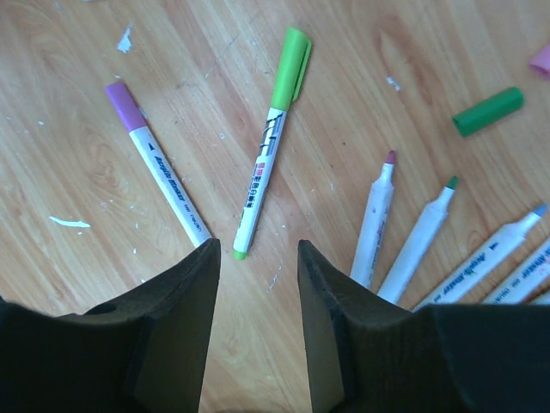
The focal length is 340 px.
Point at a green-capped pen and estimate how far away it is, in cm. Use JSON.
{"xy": [296, 47], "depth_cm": 17.6}
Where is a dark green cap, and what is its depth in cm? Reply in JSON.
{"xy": [504, 102], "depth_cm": 16.6}
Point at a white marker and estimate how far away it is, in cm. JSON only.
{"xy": [379, 202], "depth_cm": 19.2}
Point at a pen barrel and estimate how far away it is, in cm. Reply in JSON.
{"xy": [142, 137], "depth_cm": 20.8}
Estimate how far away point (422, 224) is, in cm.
19.3
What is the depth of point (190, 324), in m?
0.097
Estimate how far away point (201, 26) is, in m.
0.191
